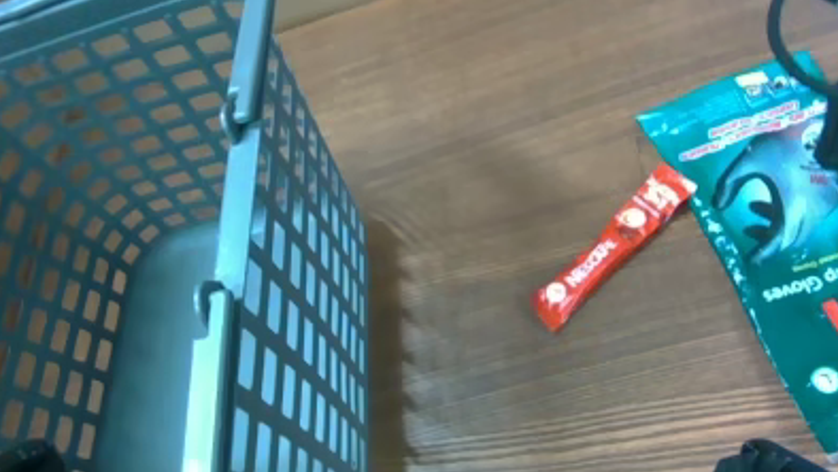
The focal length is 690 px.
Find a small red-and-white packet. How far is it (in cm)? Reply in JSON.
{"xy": [641, 217], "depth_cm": 52.2}
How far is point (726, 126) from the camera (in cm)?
53.9
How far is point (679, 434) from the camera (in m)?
0.450
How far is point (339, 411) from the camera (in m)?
0.425
